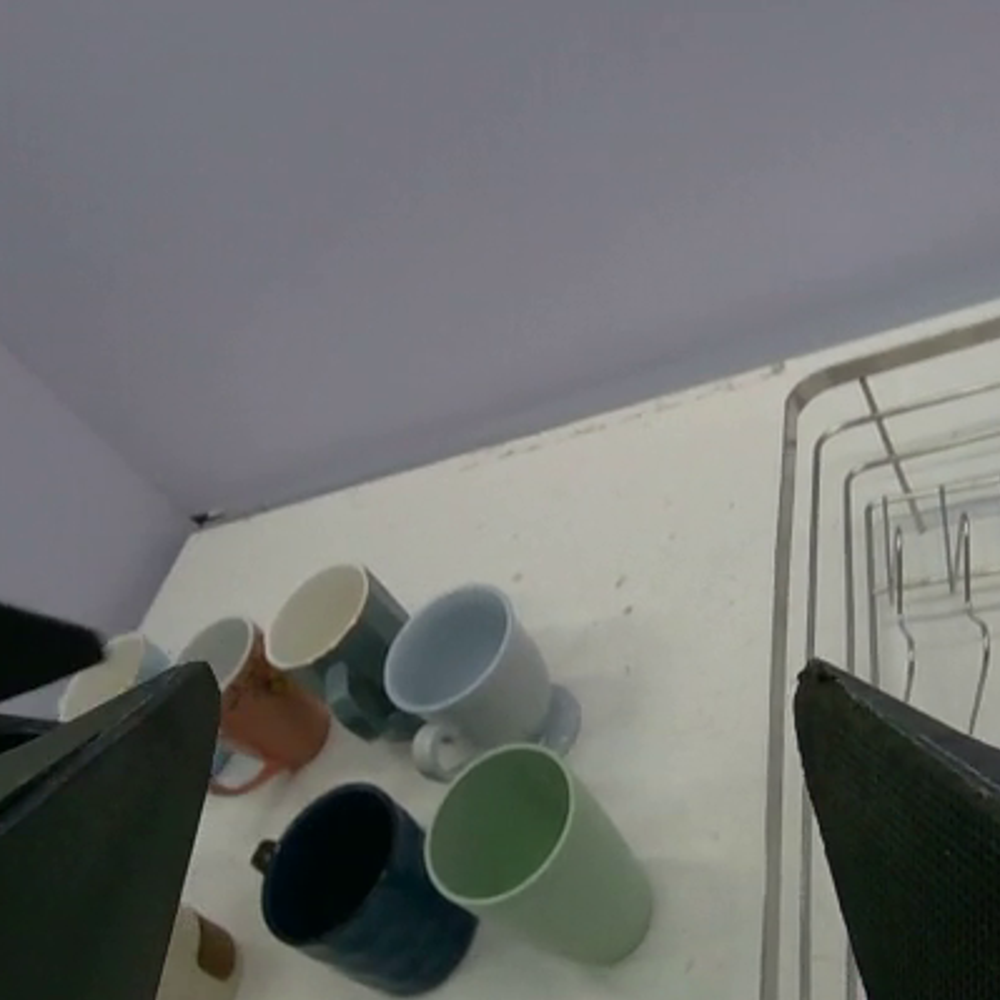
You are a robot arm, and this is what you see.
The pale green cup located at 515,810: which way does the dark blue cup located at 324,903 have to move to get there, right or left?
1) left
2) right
2
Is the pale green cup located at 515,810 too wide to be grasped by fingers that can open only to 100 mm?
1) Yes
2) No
2
